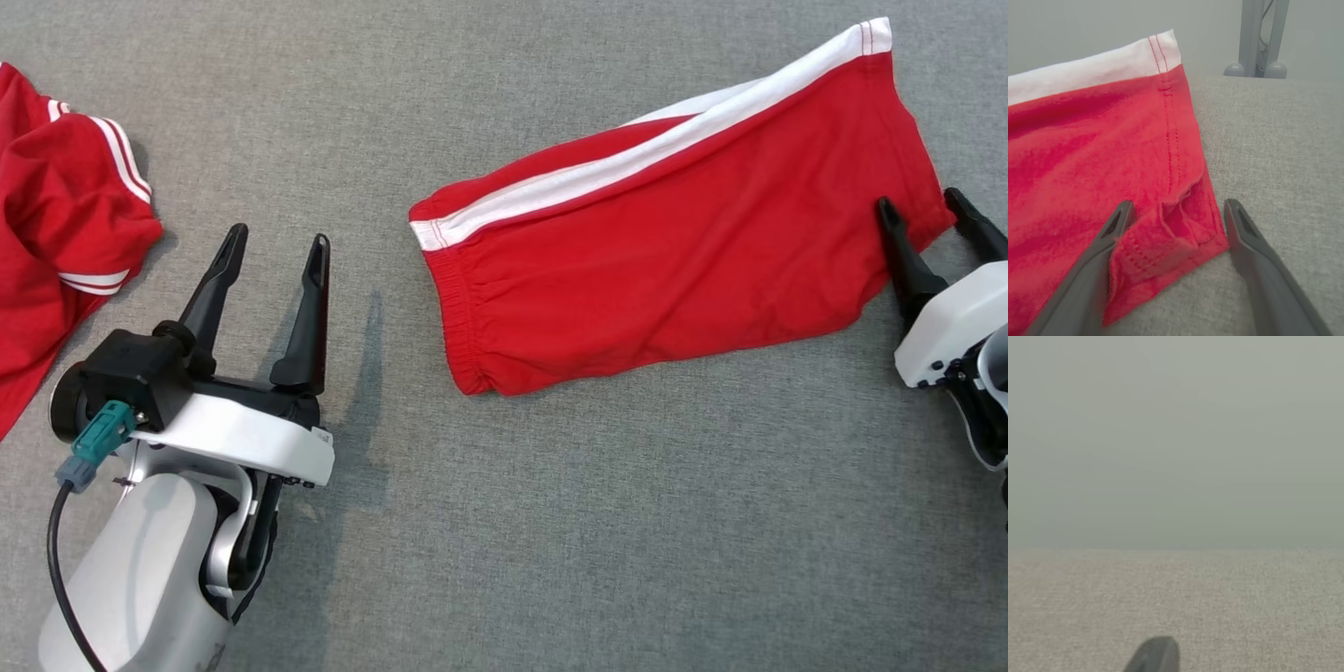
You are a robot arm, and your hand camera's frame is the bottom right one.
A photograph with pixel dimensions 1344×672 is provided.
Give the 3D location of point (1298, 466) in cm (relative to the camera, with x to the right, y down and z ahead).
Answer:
(13.5, -4.3, 61.4)

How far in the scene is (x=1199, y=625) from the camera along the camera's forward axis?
276mm

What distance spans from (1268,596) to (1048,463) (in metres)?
0.395

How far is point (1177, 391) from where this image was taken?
598mm

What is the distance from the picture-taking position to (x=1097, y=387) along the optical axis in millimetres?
604

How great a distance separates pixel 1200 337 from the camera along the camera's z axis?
0.574 meters

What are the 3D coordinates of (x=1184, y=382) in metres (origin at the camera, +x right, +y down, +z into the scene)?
(0.012, -0.119, 0.593)

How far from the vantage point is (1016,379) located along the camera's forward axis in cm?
60.8

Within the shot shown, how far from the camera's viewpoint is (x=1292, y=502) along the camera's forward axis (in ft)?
2.074

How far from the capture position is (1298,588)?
12.14 inches

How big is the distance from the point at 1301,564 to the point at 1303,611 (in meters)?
0.063

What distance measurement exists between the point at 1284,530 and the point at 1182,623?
15.35 inches

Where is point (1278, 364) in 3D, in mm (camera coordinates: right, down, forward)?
(104, -138, 575)

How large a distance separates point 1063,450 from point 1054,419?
1.29 inches

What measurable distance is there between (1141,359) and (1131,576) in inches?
12.11

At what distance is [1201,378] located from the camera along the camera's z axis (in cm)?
58.9

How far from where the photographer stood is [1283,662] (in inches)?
9.43
